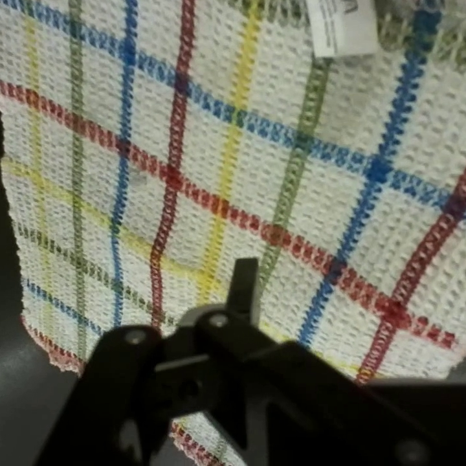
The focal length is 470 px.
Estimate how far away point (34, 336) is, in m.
0.329
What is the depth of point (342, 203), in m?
0.177
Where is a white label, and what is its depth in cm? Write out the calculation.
Position in the image: (343, 29)
Endpoints: (310, 29), (376, 25)
Span in the image = √((376 − 310)² + (29 − 25)²) = 66 px
Actual span ≈ 2.1 cm
Distance from the camera = focal length × actual span / span in the image = 470 × 2.1 / 66 = 15.0 cm
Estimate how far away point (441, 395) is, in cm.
9.3
